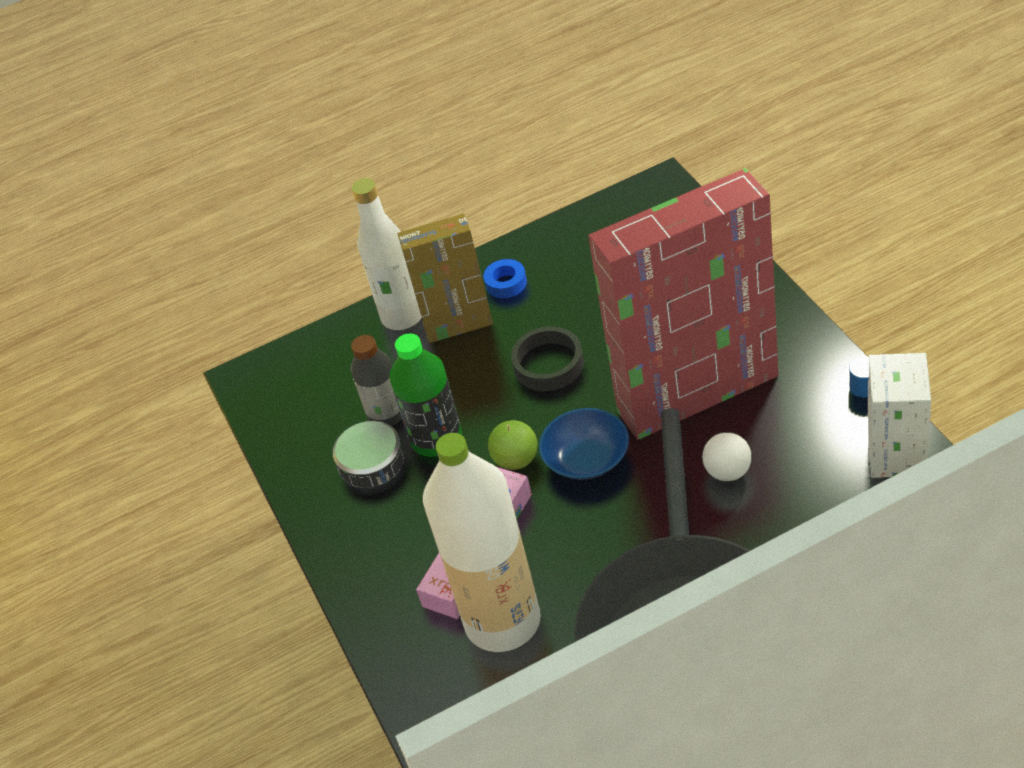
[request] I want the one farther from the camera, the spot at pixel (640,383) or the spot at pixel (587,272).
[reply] The spot at pixel (587,272)
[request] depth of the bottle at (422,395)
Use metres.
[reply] About 1.85 metres
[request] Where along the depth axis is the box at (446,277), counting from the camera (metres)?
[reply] About 2.00 metres
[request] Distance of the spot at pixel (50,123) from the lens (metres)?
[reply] About 3.63 metres
